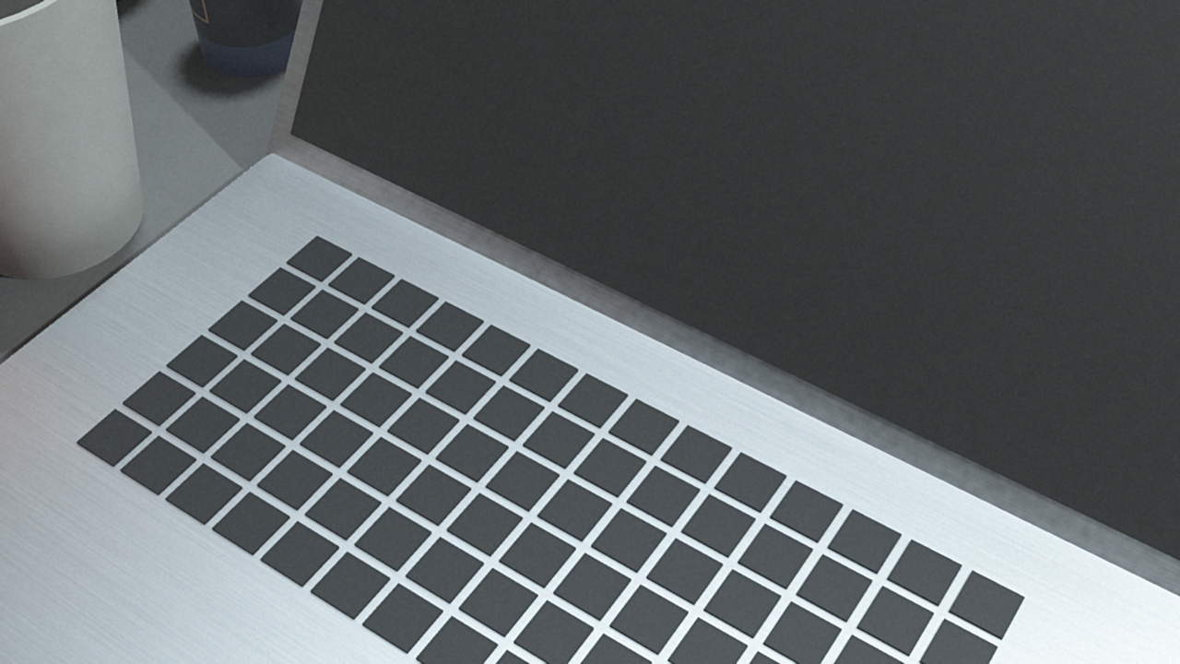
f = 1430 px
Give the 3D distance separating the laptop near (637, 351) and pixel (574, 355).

~2.0cm

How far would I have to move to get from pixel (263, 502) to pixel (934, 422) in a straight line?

Estimated: 20.2cm.

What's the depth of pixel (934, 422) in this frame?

About 42.8cm from the camera.

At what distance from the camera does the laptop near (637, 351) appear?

46.5cm from the camera.

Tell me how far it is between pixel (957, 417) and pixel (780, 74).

Just about 11.6cm.

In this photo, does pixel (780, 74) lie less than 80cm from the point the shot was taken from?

Yes.

